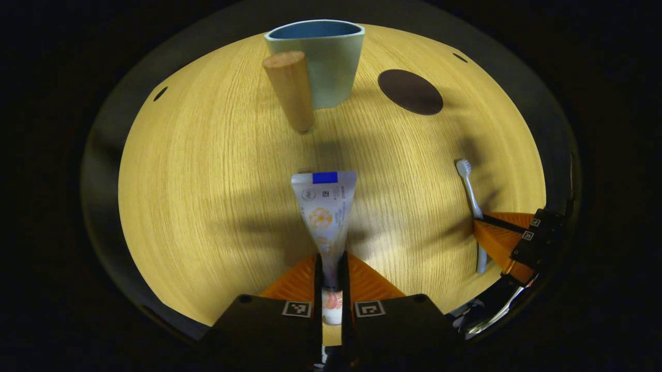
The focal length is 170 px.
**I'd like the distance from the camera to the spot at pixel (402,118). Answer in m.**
The spot at pixel (402,118) sits 0.165 m from the camera.

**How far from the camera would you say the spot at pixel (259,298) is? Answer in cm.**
From where the picture was taken, the spot at pixel (259,298) is about 6.6 cm away.

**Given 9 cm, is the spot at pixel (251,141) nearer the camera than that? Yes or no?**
no

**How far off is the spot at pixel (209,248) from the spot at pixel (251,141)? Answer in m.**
The distance of the spot at pixel (251,141) from the spot at pixel (209,248) is about 0.151 m.

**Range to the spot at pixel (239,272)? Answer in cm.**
The depth of the spot at pixel (239,272) is 14.5 cm.

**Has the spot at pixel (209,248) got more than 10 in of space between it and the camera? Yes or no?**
no

